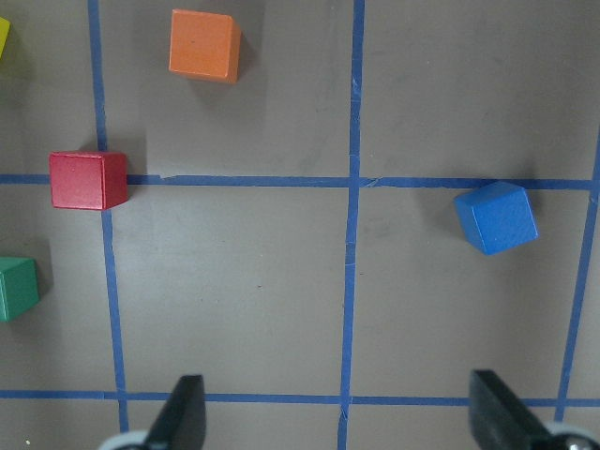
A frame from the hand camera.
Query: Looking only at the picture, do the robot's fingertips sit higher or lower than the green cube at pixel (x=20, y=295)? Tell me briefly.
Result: The robot's fingertips are lower in the picture.
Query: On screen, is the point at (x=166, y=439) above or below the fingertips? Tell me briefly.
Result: In the camera image, the point at (x=166, y=439) is below the fingertips.
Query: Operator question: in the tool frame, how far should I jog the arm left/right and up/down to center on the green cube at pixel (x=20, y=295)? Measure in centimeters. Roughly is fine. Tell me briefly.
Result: Shift 29 cm to the left and 4 cm down.
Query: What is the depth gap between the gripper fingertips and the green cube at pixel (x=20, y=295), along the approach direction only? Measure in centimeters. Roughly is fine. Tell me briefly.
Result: 26 cm ahead.
